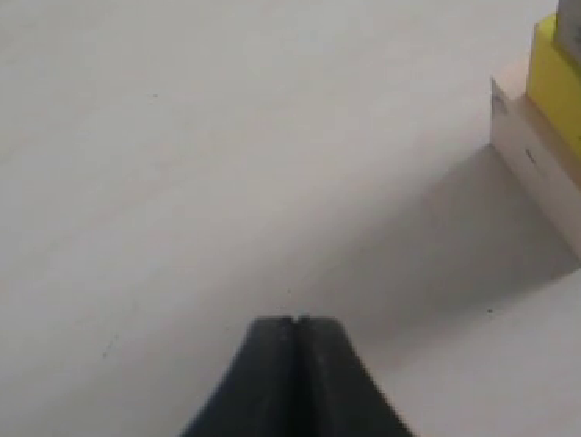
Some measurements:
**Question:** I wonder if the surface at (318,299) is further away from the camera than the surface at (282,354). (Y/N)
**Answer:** Y

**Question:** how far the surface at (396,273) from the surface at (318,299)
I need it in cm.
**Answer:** around 4.4 centimetres

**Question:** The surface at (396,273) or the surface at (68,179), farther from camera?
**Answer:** the surface at (68,179)

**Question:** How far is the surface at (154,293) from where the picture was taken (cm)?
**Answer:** around 43.4 centimetres

